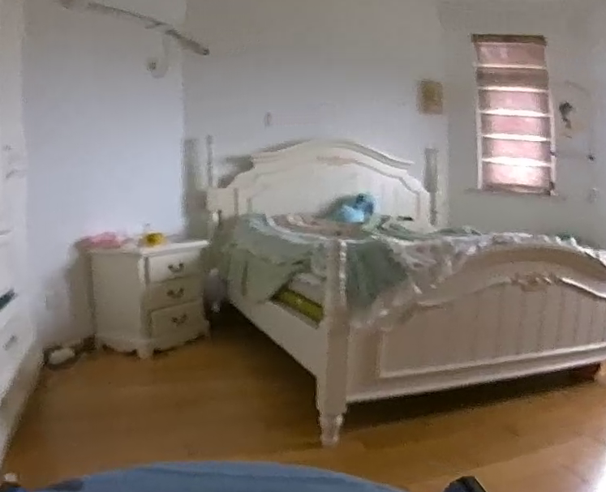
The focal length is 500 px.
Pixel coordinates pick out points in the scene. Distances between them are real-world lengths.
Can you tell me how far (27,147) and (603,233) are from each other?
4.052 meters

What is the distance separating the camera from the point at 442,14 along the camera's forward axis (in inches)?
165.07

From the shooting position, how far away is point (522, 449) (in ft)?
5.363

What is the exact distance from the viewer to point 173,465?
47.1 cm

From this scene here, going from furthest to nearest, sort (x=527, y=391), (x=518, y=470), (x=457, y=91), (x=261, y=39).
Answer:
1. (x=457, y=91)
2. (x=261, y=39)
3. (x=527, y=391)
4. (x=518, y=470)

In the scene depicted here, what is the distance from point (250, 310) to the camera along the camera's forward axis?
2.677m

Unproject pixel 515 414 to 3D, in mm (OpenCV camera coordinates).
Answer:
(930, 668, 1934)

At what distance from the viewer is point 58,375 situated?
2329mm

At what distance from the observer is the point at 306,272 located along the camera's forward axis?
2.074 m

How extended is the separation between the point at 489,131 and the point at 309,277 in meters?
2.953

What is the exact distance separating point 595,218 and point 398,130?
1.767 metres

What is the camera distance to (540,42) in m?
3.864

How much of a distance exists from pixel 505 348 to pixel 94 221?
2342 millimetres

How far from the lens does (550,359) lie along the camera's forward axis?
6.893 feet

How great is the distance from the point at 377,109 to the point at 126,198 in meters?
2.153

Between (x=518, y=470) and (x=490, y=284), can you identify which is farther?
(x=490, y=284)

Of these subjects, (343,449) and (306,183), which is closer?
(343,449)

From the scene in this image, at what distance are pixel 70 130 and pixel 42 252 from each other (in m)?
0.742

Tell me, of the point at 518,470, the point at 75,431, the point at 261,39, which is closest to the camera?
the point at 518,470

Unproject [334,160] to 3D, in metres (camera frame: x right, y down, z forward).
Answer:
(0.251, -0.661, 3.862)

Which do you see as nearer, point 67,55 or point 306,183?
point 67,55

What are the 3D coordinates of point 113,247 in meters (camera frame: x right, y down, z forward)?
(-1.061, -0.015, 2.723)

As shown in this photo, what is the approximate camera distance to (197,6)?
136.72 inches
